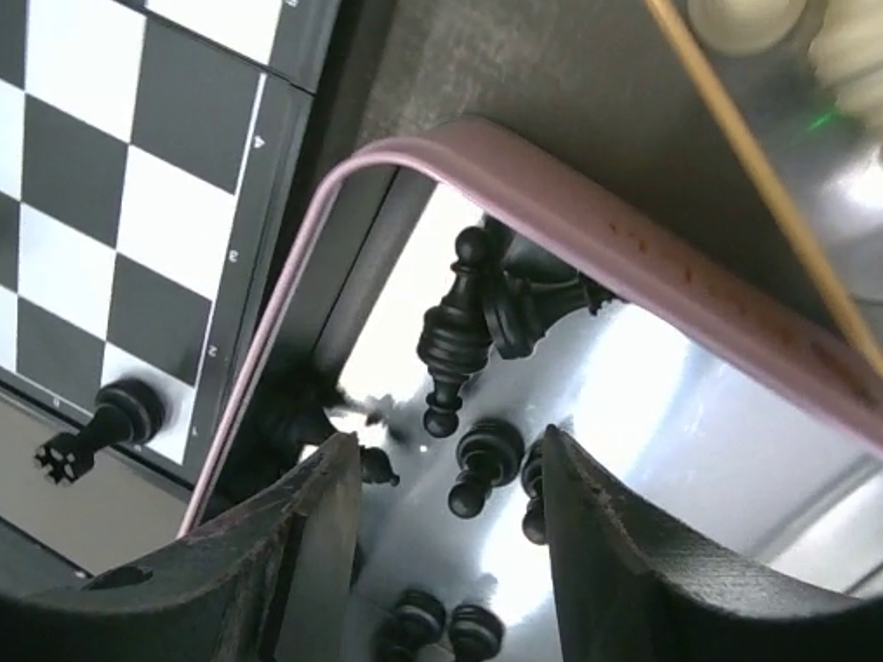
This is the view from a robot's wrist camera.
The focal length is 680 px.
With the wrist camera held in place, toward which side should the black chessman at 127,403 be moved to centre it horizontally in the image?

right

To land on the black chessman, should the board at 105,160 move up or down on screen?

down

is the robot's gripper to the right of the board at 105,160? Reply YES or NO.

YES

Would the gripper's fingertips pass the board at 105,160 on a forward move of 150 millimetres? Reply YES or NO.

YES

